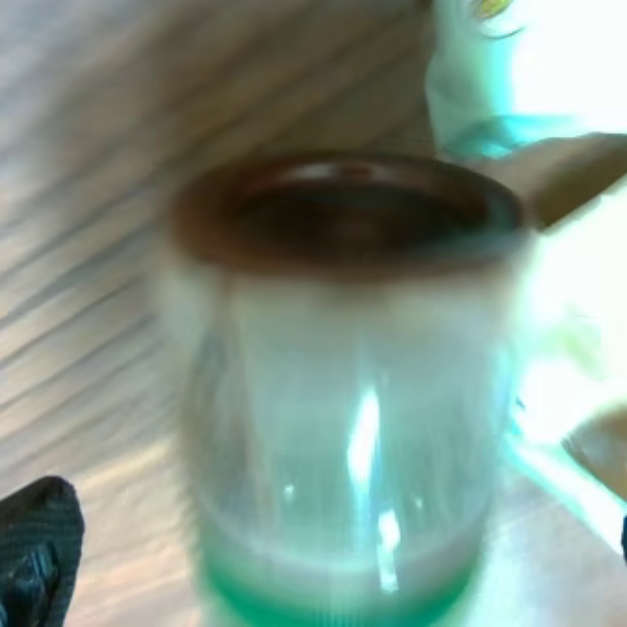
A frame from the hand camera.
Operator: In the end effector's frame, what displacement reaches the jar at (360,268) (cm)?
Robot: right: 0.1, up: 4.0, forward: 0.3
